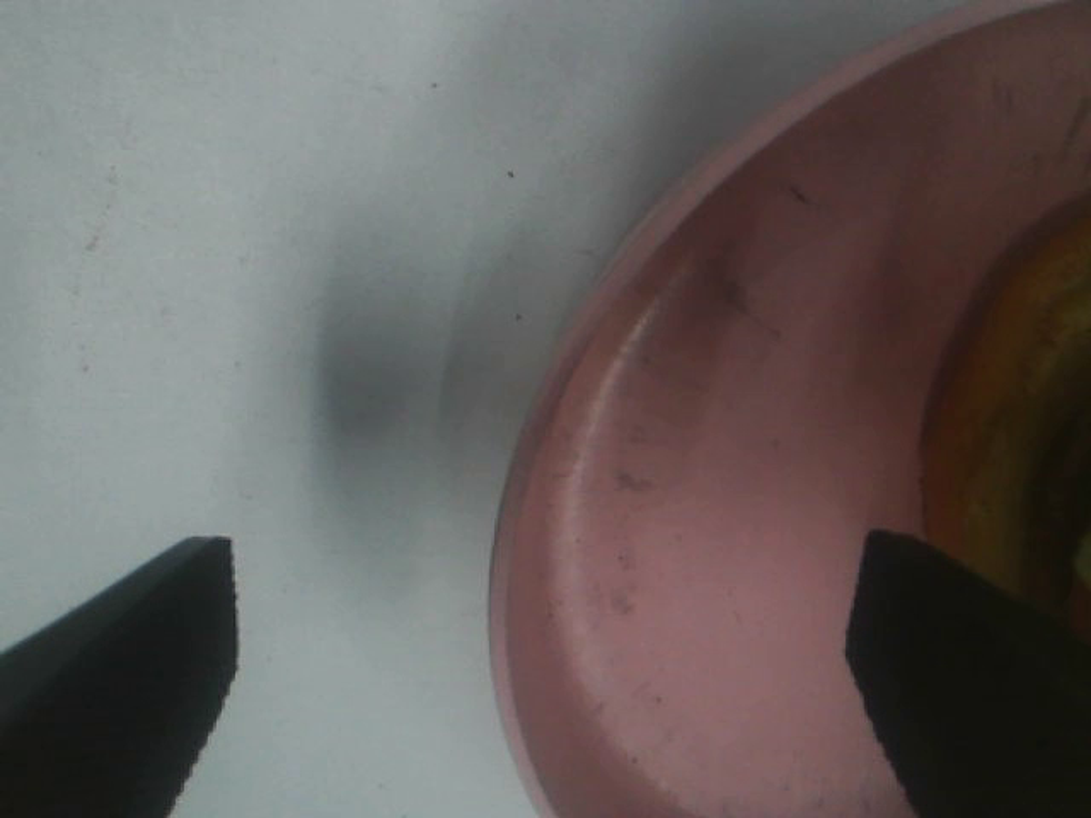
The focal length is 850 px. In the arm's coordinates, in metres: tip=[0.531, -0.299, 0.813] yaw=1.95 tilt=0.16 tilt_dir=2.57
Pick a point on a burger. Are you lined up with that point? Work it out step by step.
Burger: pixel (1023, 428)
Going straight down, the gripper lands at: (522, 514)
Error right in the picture ≈ 0.086 m
Error up in the picture ≈ 0.015 m
Picture right, in the arm's axes = (cos(yaw), sin(yaw)) = (cos(1.95), sin(1.95)) = (-0.370, 0.929)
Picture up, in the arm's axes = (-sin(yaw), cos(yaw)) = (-0.929, -0.370)
Move = error right * picture right + error up * picture up = 0.086 * (-0.370, 0.929) + 0.015 * (-0.929, -0.370) = (-0.046, 0.074) m
Target = tip + move = (0.531, -0.299) + (-0.046, 0.074) = (0.485, -0.225) m
Length of the move = sqrt((-0.046)^2 + 0.074^2) = 0.087 m
Lined up (within 0.02 m)? 0.087 >= 0.02, so no
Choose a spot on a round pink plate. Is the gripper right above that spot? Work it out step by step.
Round pink plate: pixel (716, 513)
Going straight down, the gripper lands at: (522, 514)
Error right in the picture ≈ 0.036 m
Error up in the picture ≈ -0.002 m
Picture right, in the arm's axes = (cos(yaw), sin(yaw)) = (cos(1.95), sin(1.95)) = (-0.370, 0.929)
Picture up, in the arm's axes = (-sin(yaw), cos(yaw)) = (-0.929, -0.370)
Move = error right * picture right + error up * picture up = 0.036 * (-0.370, 0.929) + (-0.002) * (-0.929, -0.370) = (-0.011, 0.034) m
Target = tip + move = (0.531, -0.299) + (-0.011, 0.034) = (0.520, -0.265) m
Length of the move = sqrt((-0.011)^2 + 0.034^2) = 0.036 m
Lined up (within 0.02 m)? 0.036 >= 0.02, so no
